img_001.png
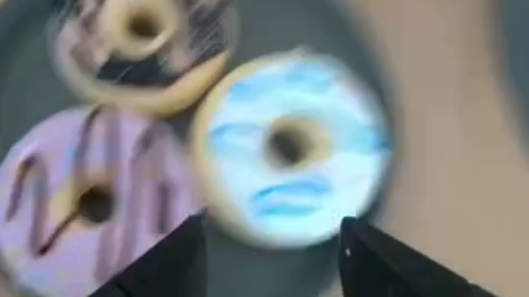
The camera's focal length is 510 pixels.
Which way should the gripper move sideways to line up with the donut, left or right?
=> Left
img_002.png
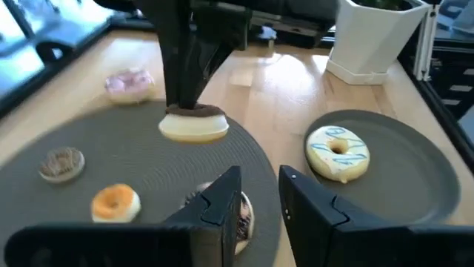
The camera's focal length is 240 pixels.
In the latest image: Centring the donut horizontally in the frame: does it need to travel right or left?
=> Left
